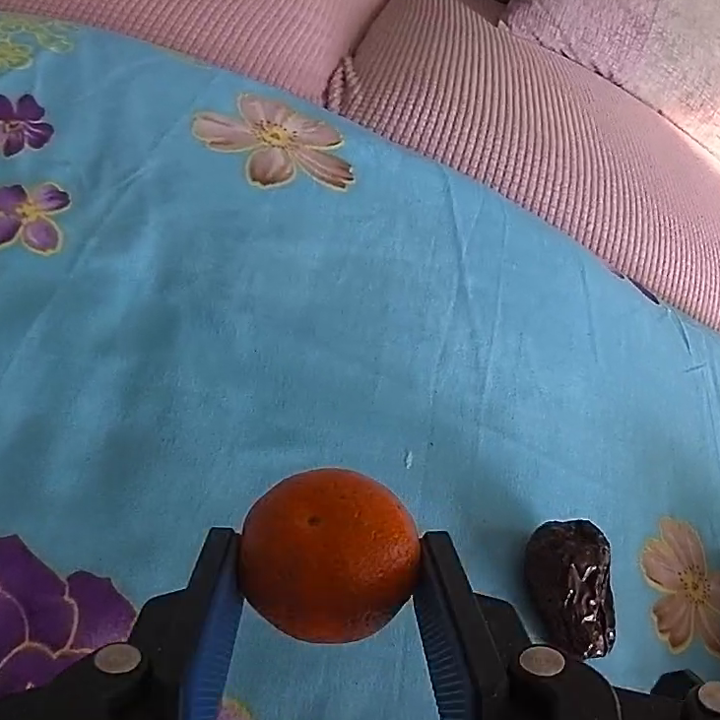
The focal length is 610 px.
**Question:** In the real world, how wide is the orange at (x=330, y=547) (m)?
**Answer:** 0.034m

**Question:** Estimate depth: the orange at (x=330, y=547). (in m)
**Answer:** 0.107m

